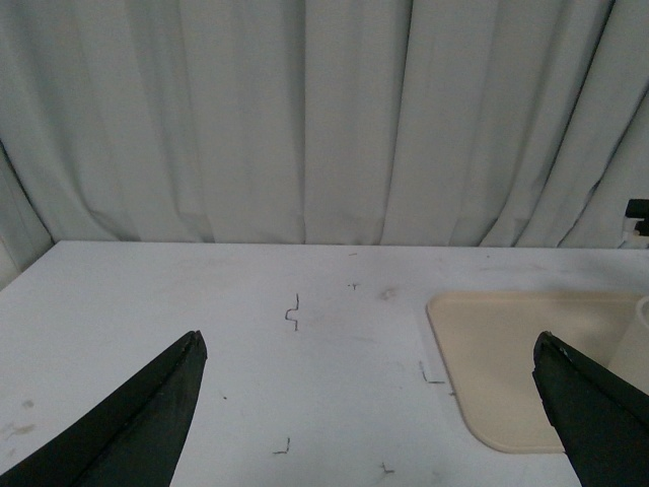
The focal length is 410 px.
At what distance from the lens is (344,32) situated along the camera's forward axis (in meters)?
0.46

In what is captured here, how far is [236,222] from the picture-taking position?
0.62 m

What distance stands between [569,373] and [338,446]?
0.30 m

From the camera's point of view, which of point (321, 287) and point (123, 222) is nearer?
point (321, 287)

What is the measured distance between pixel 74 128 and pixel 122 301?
0.789ft

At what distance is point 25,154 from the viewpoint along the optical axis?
0.55 meters

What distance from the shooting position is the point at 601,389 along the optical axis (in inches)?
3.05

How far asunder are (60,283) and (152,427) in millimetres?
582

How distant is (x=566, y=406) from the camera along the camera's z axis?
8.7cm

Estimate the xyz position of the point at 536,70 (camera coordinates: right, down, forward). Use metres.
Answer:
(0.262, -0.220, 0.494)

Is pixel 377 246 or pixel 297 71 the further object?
pixel 377 246

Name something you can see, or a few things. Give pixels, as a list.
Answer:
- plate [507, 355]

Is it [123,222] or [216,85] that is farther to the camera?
[123,222]

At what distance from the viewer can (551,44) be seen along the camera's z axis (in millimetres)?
474

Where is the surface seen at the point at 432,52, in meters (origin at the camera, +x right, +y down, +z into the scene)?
(0.126, -0.230, 0.469)

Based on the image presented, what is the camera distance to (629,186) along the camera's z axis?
0.57 meters

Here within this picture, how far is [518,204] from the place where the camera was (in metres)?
0.60
